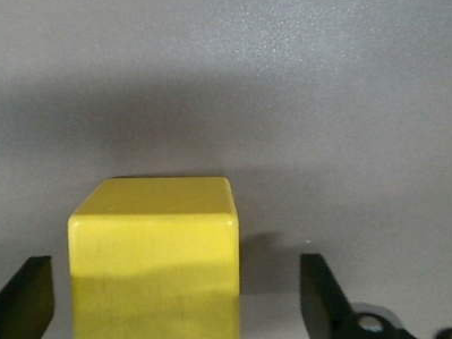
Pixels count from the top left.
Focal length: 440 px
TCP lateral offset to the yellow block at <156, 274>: Left: 0.4 centimeters.
